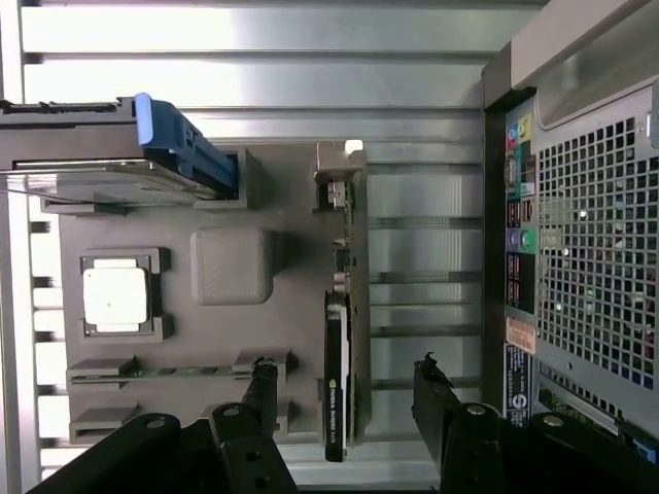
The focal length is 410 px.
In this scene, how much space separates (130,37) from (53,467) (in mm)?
321

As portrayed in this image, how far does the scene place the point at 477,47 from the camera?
28.9cm

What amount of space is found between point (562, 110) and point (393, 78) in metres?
0.118

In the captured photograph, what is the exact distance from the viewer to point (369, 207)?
294 millimetres

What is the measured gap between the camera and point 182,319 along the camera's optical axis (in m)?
0.289

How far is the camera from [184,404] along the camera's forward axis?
0.289 meters

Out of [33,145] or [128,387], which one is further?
[128,387]

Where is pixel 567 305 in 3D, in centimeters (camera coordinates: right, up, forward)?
(12.6, -2.8, 21.1)

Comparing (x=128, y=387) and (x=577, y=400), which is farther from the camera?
(x=128, y=387)

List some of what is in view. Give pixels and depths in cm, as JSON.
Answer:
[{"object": "gpu", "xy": [337, 396], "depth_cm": 21.8}]

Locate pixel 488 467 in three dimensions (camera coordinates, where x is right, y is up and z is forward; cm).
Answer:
(3.1, -4.2, 7.8)

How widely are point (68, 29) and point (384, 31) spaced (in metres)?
0.227

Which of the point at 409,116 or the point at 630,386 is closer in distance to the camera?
the point at 630,386

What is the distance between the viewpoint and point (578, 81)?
208 mm

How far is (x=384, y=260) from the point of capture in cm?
29.6

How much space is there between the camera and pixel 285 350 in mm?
292

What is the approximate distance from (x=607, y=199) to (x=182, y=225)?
250mm

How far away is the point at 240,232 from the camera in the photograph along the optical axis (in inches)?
5.84
